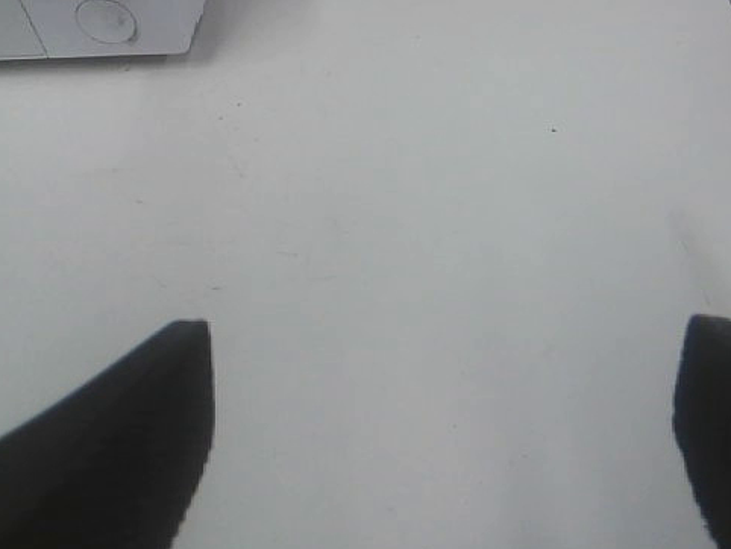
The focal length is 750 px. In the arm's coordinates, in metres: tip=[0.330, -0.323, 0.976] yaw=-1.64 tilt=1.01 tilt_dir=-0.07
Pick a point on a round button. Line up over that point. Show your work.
Round button: pixel (106, 21)
Going straight down, the gripper lands: below the image
Error right in the image ≈ -0.206 m
Error up in the image ≈ 0.327 m
Image right, in the arm's axes = (cos(yaw), sin(yaw)) = (cos(-1.64), sin(-1.64)) = (-0.069, -0.998)
Image up, in the arm's axes = (-sin(yaw), cos(yaw)) = (0.998, -0.069)
Move = error right × image right + error up × image up = -0.206 × (-0.069, -0.998) + 0.327 × (0.998, -0.069) = (0.341, 0.183) m
Goal = tip + move = (0.330, -0.323) + (0.341, 0.183) = (0.671, -0.140) m
Distance to move = √(0.341² + 0.183²) = 0.387 m
Lined up before the move (within 0.02 m)? 0.387 ≥ 0.02, so no
